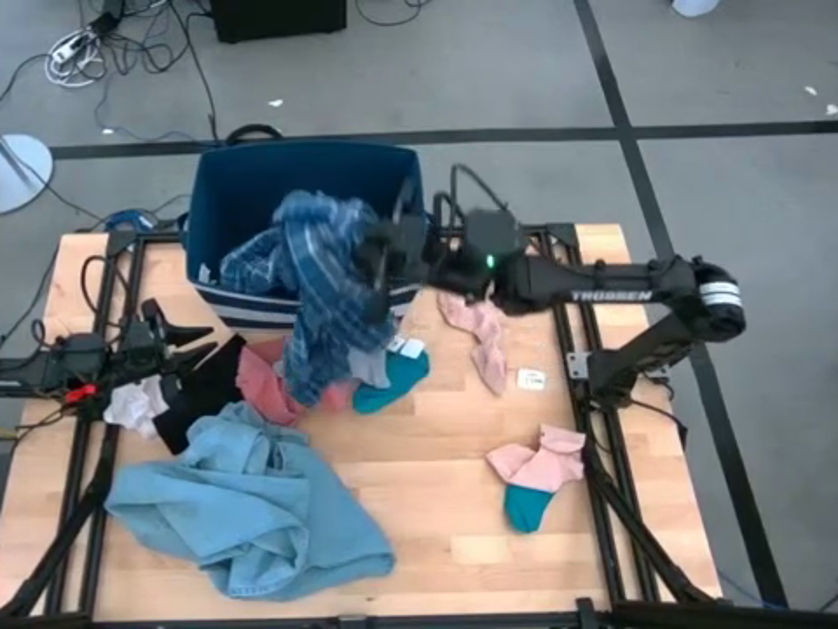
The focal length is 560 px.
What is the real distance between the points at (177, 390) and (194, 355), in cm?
7.1
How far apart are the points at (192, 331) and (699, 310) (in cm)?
71.1
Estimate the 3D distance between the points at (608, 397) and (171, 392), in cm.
70.0
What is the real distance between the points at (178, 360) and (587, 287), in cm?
59.1
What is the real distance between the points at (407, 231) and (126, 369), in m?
0.50
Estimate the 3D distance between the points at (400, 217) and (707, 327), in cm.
39.5
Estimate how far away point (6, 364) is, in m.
0.87
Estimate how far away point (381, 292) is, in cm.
66.0
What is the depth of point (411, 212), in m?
0.70
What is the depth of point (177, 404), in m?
0.85
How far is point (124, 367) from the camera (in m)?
0.86
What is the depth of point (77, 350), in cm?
79.0
